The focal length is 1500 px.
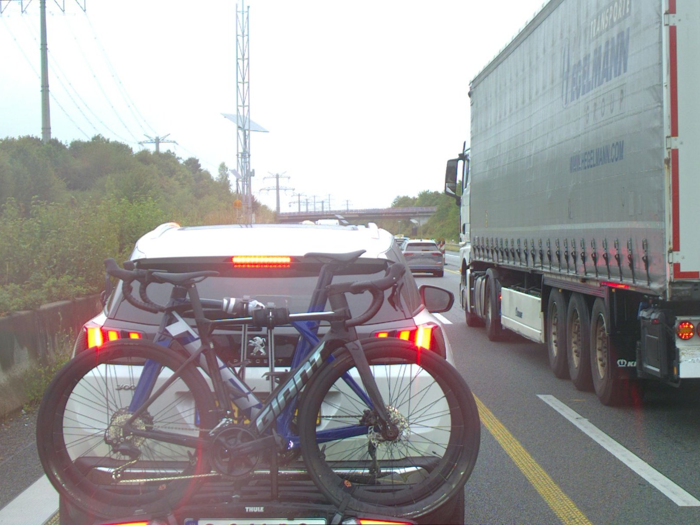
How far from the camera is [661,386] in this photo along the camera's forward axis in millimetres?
12456

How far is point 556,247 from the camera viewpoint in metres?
16.0

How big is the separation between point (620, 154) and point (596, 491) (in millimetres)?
4229

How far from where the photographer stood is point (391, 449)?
581 cm

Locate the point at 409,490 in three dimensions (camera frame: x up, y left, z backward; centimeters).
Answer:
(-92, -24, -611)

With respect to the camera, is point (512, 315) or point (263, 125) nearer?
point (512, 315)

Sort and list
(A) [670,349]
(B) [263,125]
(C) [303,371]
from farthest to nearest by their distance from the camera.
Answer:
(B) [263,125], (A) [670,349], (C) [303,371]

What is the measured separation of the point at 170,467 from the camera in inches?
242

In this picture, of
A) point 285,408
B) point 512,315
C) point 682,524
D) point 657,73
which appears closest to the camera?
point 285,408

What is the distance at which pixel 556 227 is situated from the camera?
16.1 meters

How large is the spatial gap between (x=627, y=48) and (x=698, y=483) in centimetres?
413

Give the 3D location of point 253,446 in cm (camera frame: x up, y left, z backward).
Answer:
(-68, 35, -555)

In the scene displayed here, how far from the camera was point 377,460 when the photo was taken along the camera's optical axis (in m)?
6.13

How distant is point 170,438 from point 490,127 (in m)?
17.4

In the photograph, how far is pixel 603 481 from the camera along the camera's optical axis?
30.9 feet

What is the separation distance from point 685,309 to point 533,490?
2.71 meters

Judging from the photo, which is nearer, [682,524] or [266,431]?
[266,431]

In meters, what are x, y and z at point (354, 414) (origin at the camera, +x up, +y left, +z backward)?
(-0.62, -0.02, -6.19)

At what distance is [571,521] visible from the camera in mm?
8145

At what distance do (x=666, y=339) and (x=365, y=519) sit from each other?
601cm

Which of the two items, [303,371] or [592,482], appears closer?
[303,371]

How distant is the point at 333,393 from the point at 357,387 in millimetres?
539

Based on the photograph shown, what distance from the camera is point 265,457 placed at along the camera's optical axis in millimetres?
5497
